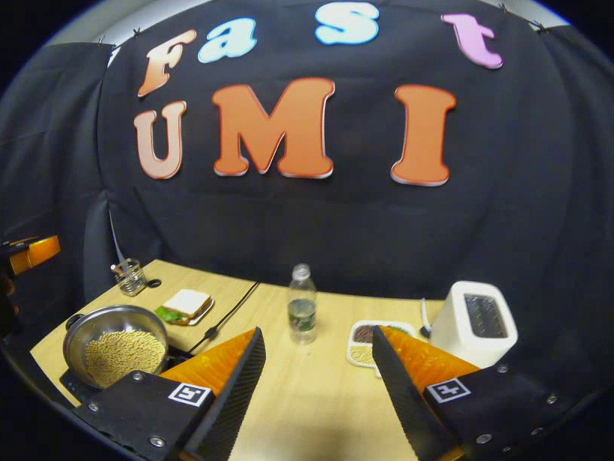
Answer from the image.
### Figure out whether the point at (479, 278) or the point at (415, 392) is nearer the camera.
the point at (415, 392)

### Estimate the distance between the camera and the point at (146, 177). [m]
0.675 m

### Give me the direct distance from the point at (267, 168) to the point at (252, 95). [m]
0.209 m

### In terms of distance to the camera, which is greater: the point at (267, 168) or the point at (228, 262)?
the point at (228, 262)

